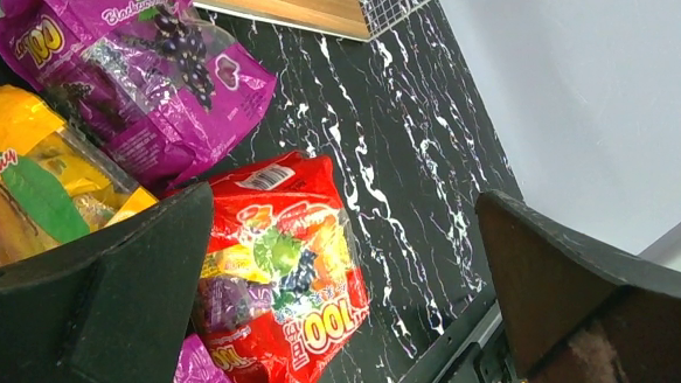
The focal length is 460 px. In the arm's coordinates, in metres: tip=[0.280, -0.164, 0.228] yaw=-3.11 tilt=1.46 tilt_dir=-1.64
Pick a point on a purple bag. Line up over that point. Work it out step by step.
Purple bag: pixel (98, 28)
Spot straight below the gripper: (106, 295)
Gap right in the image: about -0.067 m
Gap up in the image: about 0.127 m
Image right, in the arm's axes = (cos(yaw), sin(yaw)) = (cos(-3.11), sin(-3.11)) = (-1.000, -0.032)
Image up, in the arm's axes = (-sin(yaw), cos(yaw)) = (0.032, -1.000)
Move = gap right * image right + gap up * image up = -0.067 * (-1.000, -0.032) + 0.127 * (0.032, -1.000) = (0.071, -0.125) m
New position = tip + move = (0.280, -0.164) + (0.071, -0.125) = (0.351, -0.289) m
Distance to move = sqrt(0.071^2 + (-0.125)^2) = 0.144 m
Lined up to begin with (within 0.02 m)? 0.144 >= 0.02, so no
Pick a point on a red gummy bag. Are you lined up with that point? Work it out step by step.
Red gummy bag: pixel (283, 296)
Spot straight below the gripper: (106, 295)
Gap right in the image: about 0.101 m
Gap up in the image: about 0.011 m
Image right, in the arm's axes = (cos(yaw), sin(yaw)) = (cos(-3.11), sin(-3.11)) = (-1.000, -0.032)
Image up, in the arm's axes = (-sin(yaw), cos(yaw)) = (0.032, -1.000)
Move = gap right * image right + gap up * image up = 0.101 * (-1.000, -0.032) + 0.011 * (0.032, -1.000) = (-0.101, -0.014) m
New position = tip + move = (0.280, -0.164) + (-0.101, -0.014) = (0.179, -0.178) m
Distance to move = sqrt((-0.101)^2 + (-0.014)^2) = 0.102 m
Lined up (within 0.02 m)? 0.102 >= 0.02, so no
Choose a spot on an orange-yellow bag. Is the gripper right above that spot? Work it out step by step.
Orange-yellow bag: pixel (49, 188)
Spot straight below the gripper: (106, 295)
Gap right in the image: about -0.059 m
Gap up in the image: about 0.031 m
Image right, in the arm's axes = (cos(yaw), sin(yaw)) = (cos(-3.11), sin(-3.11)) = (-1.000, -0.032)
Image up, in the arm's axes = (-sin(yaw), cos(yaw)) = (0.032, -1.000)
Move = gap right * image right + gap up * image up = -0.059 * (-1.000, -0.032) + 0.031 * (0.032, -1.000) = (0.060, -0.029) m
New position = tip + move = (0.280, -0.164) + (0.060, -0.029) = (0.340, -0.193) m
Distance to move = sqrt(0.060^2 + (-0.029)^2) = 0.067 m
Lined up (within 0.02 m)? 0.067 >= 0.02, so no
